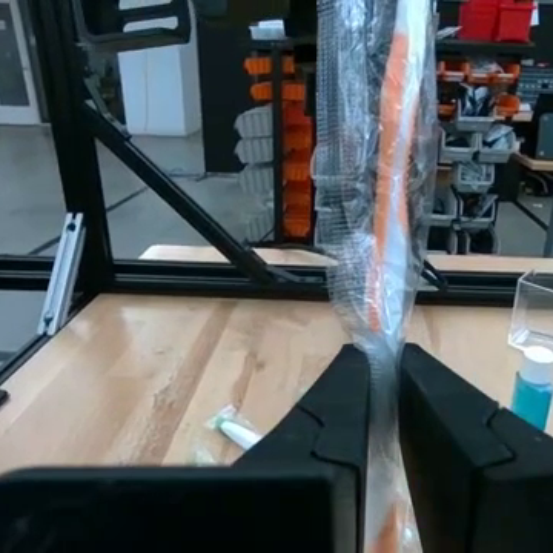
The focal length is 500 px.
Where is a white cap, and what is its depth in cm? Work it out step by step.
Location: (538, 355)
Edge pixels: (534, 383), (540, 345)
Span in pixels = sqrt((540 - 534)**2 + (383 - 345)**2) = 38 px
Physical span ~ 3.0 cm
Distance = focal length * physical span / span in pixels = 500 * 3.0 / 38 = 39.5 cm
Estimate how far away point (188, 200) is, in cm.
59.6
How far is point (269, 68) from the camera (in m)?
2.373
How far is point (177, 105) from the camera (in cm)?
448.3
